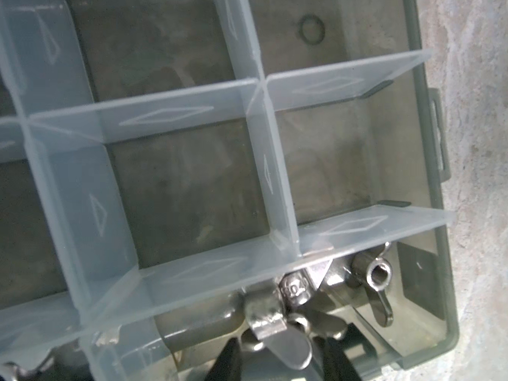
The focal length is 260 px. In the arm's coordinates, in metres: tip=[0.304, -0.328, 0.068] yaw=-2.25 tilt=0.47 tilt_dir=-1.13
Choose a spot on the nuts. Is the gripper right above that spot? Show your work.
Nuts: at (264, 315)
Where the gripper would land: (264, 307)
Error right in the picture ≈ -0.001 m
Error up in the picture ≈ -0.003 m
Picture right, in the arm's axes = (cos(yaw), sin(yaw)) = (cos(-2.25), sin(-2.25)) = (-0.628, -0.778)
Picture up, in the arm's axes = (-sin(yaw), cos(yaw)) = (0.778, -0.628)
Move = error right × picture right + error up × picture up = -0.001 × (-0.628, -0.778) + (-0.003) × (0.778, -0.628) = (-0.002, 0.003) m
Target = tip + move = (0.304, -0.328) + (-0.002, 0.003) = (0.302, -0.325) m
Length of the move = √((-0.002)² + 0.003²) = 0.004 m
Lined up (within 0.02 m)? 0.004 < 0.02, so yes
